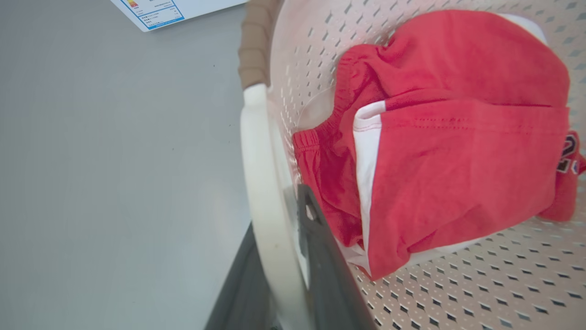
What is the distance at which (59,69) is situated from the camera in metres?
0.341

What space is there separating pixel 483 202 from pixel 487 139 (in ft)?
0.139

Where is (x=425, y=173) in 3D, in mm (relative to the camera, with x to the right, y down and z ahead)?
(87, -2, 144)

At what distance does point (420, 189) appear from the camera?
0.480ft

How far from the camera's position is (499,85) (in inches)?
6.42

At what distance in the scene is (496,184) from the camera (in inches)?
5.85

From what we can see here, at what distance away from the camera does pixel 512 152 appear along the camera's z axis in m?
0.148

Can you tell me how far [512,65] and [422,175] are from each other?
0.381 feet

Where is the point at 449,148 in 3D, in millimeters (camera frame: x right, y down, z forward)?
(102, -17, 142)

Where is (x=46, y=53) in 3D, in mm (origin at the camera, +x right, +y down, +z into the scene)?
(-401, -200, 344)

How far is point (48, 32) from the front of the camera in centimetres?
34.6

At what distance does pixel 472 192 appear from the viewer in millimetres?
146

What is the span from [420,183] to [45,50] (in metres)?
0.568

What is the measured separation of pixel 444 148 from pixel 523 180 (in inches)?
2.59

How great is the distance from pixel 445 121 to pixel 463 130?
0.045 ft

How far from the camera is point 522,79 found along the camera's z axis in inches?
6.26

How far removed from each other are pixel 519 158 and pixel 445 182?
59 millimetres

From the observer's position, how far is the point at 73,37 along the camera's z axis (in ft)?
1.127
